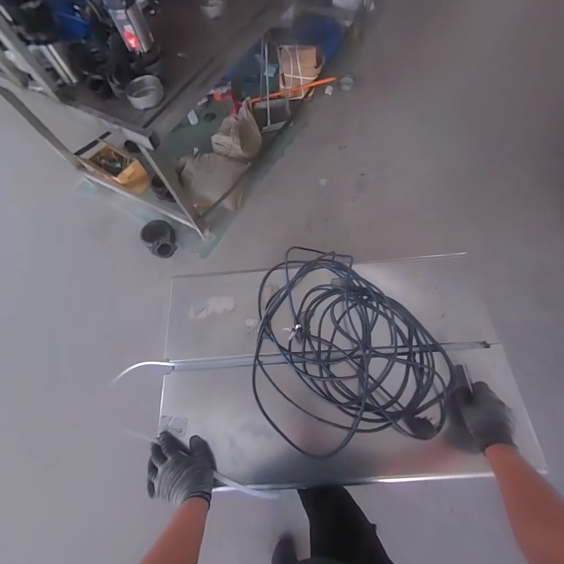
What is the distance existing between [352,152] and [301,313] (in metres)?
1.728

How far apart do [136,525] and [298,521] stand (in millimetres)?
1509

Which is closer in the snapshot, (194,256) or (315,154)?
(194,256)

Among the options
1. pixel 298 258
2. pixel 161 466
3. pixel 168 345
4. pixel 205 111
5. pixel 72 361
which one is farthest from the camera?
pixel 205 111

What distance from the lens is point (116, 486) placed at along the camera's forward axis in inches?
76.50

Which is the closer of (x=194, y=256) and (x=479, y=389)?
(x=479, y=389)

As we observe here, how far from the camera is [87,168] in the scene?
1.785m

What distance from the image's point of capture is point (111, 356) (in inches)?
75.44

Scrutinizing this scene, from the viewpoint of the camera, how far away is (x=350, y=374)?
73.4 centimetres

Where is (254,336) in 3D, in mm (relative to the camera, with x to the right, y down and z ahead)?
(-76, 150, 740)

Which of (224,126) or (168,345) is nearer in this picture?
(168,345)

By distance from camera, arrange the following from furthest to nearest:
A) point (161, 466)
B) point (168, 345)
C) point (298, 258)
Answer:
1. point (298, 258)
2. point (168, 345)
3. point (161, 466)

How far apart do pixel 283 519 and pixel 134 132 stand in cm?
169.2

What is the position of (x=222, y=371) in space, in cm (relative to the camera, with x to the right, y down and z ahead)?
(-15.8, 23.7, 71.7)

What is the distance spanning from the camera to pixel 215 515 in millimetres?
1250

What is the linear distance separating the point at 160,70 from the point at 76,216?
126.1 centimetres

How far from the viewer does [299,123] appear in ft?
6.673

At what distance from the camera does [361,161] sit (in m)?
2.022

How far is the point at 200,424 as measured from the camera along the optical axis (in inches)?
26.59

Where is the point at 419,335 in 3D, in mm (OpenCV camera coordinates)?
(363, 141, 709)

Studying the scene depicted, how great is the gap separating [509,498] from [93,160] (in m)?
2.371

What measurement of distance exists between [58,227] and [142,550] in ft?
7.256

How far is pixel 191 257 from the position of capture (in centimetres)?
171.8
